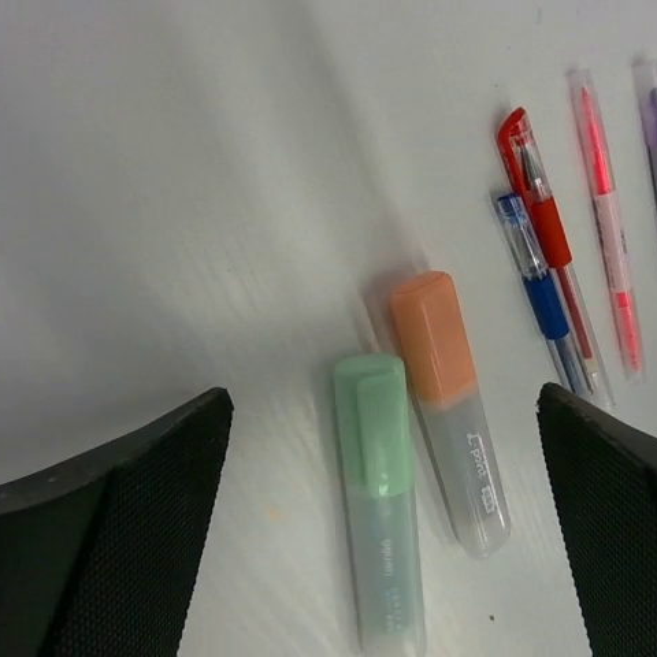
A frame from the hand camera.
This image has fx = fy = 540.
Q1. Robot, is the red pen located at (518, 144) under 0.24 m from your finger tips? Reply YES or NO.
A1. YES

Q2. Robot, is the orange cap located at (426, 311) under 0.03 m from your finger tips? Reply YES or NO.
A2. NO

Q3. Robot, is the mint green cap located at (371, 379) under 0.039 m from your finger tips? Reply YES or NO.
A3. YES

